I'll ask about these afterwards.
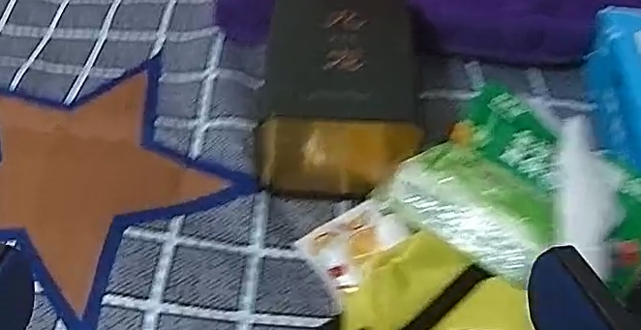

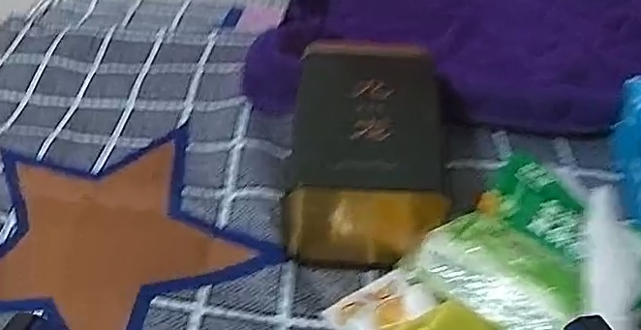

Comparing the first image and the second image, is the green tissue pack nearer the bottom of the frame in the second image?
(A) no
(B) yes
(B)

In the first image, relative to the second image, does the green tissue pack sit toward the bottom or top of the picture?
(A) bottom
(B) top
(B)

